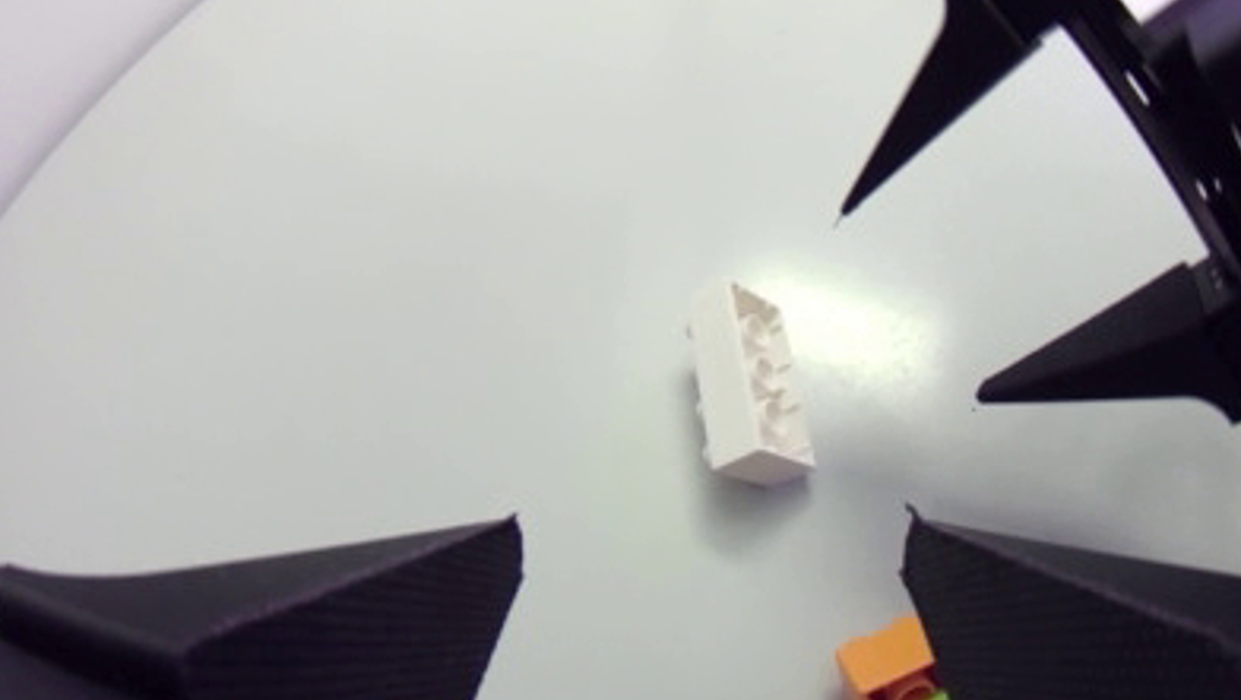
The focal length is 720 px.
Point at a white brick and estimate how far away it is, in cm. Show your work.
Location: (758, 381)
Endpoints: (696, 392), (790, 376)
Apparent size = √((790 - 696)² + (392 - 376)²) = 95 px
True size ≈ 3.1 cm
Distance = focal length · true size / apparent size = 720 · 3.1 / 95 = 23.5 cm
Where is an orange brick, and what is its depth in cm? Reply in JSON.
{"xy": [891, 669], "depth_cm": 17.6}
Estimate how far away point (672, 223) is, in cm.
30.0
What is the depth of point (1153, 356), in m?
0.16
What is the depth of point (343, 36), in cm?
40.6
